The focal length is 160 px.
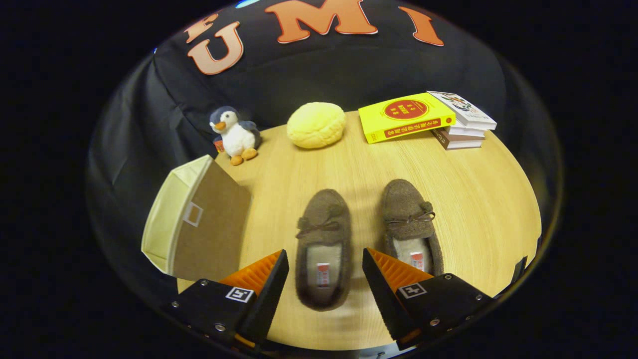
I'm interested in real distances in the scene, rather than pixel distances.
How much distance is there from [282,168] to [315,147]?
11.2 cm

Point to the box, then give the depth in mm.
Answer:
(194, 219), 202 mm

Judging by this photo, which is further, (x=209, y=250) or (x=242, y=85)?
(x=242, y=85)

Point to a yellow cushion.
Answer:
(316, 124)

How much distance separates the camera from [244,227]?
0.34 metres

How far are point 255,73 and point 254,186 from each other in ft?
1.79

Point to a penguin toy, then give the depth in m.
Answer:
(235, 134), 0.447 m

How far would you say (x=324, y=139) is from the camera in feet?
1.34

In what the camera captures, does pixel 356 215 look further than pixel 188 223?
Yes

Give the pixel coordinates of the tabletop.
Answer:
[478,199]

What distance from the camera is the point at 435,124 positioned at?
0.33m

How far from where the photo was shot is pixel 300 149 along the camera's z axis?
0.47 meters

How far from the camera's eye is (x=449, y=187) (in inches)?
11.07

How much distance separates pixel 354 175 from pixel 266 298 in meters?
0.33

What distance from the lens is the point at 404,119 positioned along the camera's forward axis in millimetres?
361

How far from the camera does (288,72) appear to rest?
47.5 centimetres

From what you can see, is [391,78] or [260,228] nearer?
[260,228]

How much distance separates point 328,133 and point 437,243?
36.1cm

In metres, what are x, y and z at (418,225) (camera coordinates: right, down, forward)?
(0.131, 0.063, 0.197)

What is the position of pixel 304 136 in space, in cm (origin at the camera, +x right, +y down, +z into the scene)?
(-5.1, -14.5, 39.7)

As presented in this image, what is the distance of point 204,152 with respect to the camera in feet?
2.49
